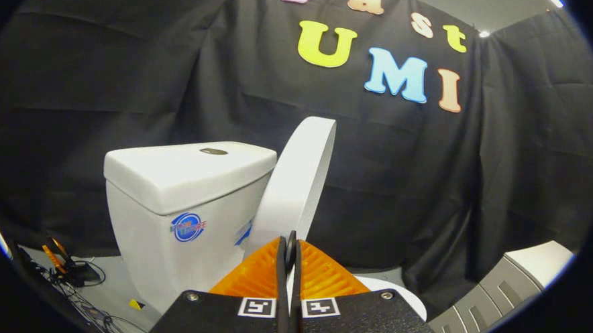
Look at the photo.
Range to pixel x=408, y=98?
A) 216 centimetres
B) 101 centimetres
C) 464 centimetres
B) 101 centimetres
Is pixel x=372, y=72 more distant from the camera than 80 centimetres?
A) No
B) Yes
B) Yes
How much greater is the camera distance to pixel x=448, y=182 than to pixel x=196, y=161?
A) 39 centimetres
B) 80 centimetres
B) 80 centimetres
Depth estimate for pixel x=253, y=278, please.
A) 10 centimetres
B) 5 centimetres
A) 10 centimetres
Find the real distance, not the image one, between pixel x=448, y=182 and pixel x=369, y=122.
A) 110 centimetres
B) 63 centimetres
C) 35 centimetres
B) 63 centimetres
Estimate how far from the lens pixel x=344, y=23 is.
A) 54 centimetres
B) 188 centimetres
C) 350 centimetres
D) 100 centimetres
D) 100 centimetres
